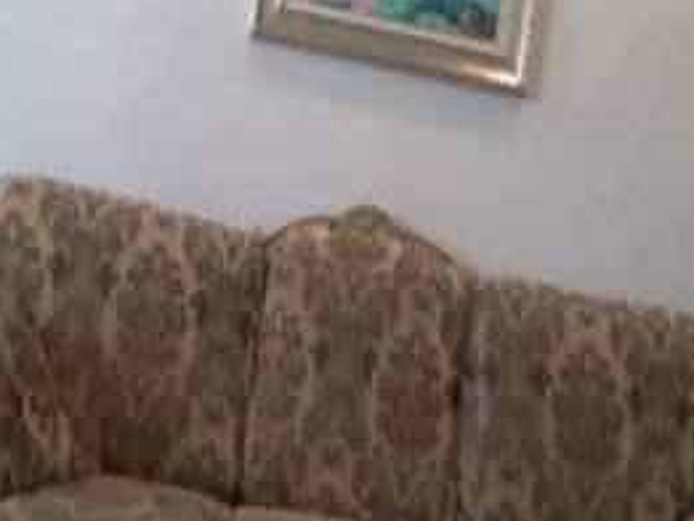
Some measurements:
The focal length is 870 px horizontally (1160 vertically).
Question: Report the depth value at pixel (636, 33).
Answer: 2.569m

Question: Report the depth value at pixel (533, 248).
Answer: 2.529m

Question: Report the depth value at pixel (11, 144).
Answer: 2.397m

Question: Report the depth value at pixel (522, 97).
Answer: 2.535m

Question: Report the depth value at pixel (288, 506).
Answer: 2.064m

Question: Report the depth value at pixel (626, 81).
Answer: 2.565m

